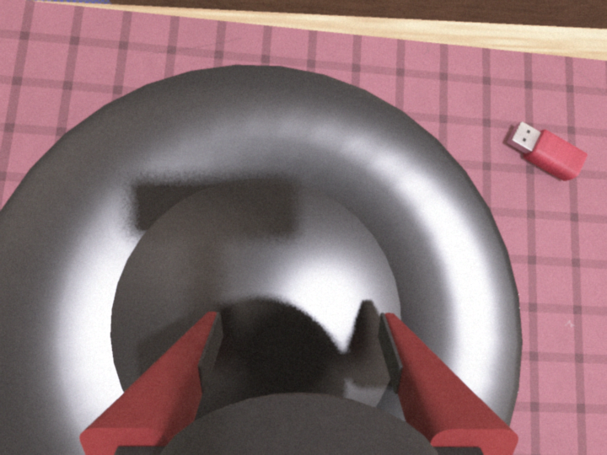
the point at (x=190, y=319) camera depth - 16 cm
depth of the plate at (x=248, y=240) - 16 cm
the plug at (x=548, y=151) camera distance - 17 cm
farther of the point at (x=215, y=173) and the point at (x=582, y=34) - the point at (x=582, y=34)
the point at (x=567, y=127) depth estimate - 18 cm
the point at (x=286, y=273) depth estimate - 16 cm
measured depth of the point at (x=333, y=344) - 16 cm
